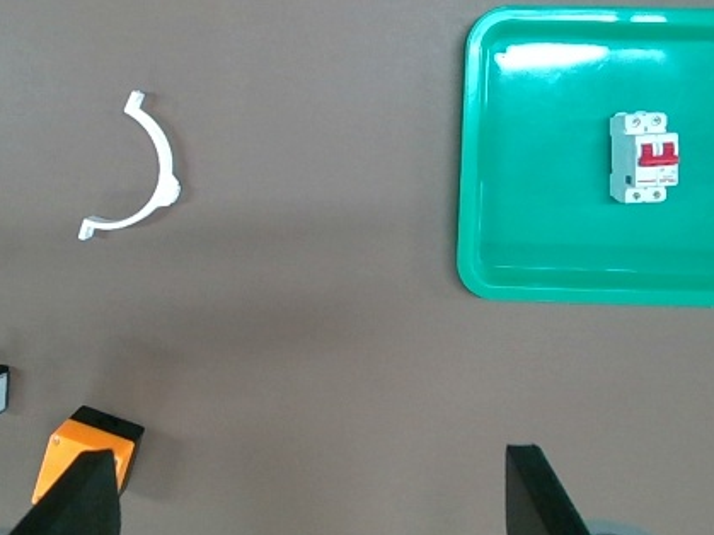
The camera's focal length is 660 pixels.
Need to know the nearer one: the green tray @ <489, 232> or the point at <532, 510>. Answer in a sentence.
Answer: Between the green tray @ <489, 232> and the point at <532, 510>, the one that comes first in depth is the point at <532, 510>.
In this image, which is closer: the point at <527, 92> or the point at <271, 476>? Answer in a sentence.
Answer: Comparing the point at <527, 92> with the point at <271, 476>, the nearer to the camera is the point at <527, 92>.
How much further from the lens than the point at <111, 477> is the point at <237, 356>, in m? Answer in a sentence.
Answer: The depth of the point at <237, 356> exceeds that of the point at <111, 477> by 0.519 m.
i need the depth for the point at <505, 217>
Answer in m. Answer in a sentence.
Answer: The distance between the lens and the point at <505, 217> is 0.621 m.
